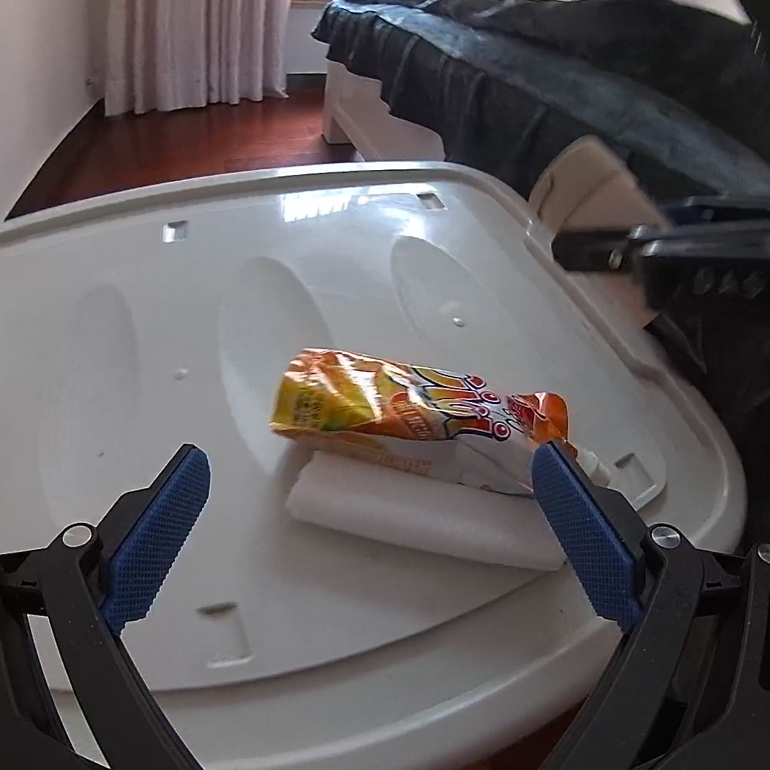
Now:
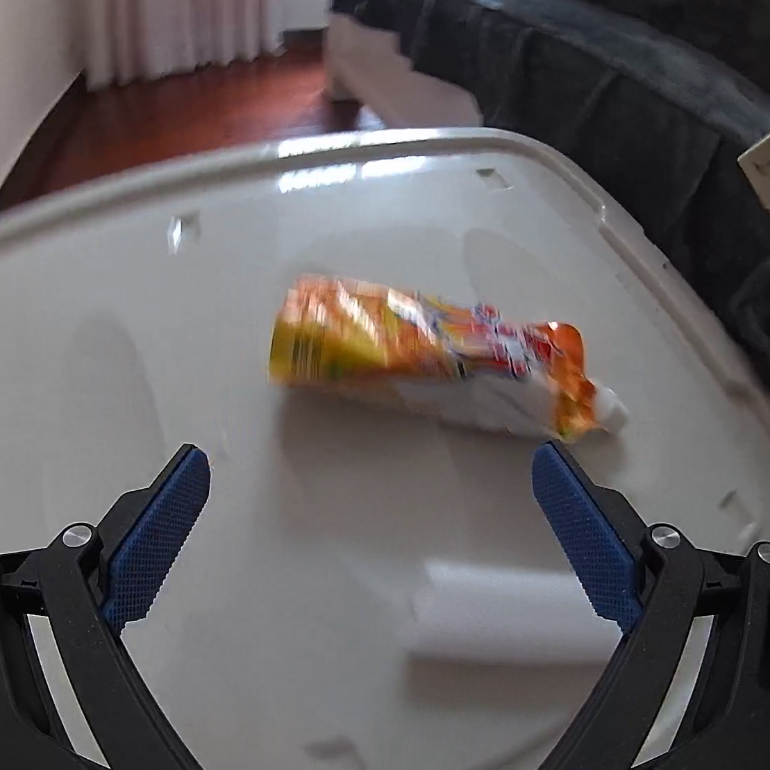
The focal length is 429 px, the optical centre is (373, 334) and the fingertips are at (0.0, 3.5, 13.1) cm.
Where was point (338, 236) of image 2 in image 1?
[311, 250]
